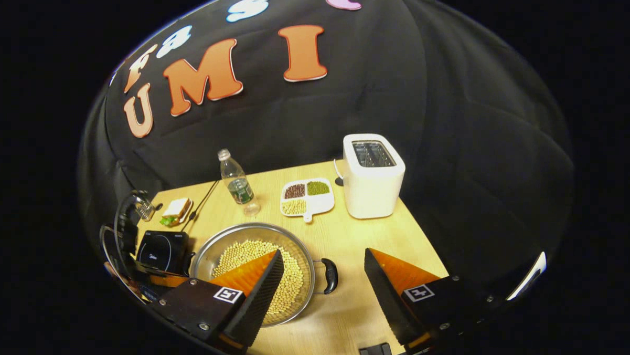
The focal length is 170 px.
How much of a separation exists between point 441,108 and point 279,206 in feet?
2.64

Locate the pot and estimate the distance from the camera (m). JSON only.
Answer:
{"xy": [237, 239], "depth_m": 0.349}

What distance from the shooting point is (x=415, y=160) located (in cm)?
81.6

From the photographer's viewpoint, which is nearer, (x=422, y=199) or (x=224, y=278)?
(x=224, y=278)

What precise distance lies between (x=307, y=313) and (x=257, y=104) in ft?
2.47

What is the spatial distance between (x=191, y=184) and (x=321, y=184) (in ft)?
2.34

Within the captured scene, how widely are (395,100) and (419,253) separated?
0.68 m

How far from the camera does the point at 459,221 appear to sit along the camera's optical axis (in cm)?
57.6

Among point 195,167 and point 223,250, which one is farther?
point 195,167

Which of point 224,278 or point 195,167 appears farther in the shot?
point 195,167

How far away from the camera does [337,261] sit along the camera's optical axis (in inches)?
12.60

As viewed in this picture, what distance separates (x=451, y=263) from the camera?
1.945 ft

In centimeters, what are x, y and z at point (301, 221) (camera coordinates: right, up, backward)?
(-3.4, -12.9, -43.8)

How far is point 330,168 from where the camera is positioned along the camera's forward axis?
2.169ft

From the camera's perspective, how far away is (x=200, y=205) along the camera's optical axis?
551 mm

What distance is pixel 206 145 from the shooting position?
0.65 m

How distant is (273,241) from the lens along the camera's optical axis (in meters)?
0.35

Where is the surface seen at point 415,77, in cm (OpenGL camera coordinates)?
(43.7, 51.9, -54.9)
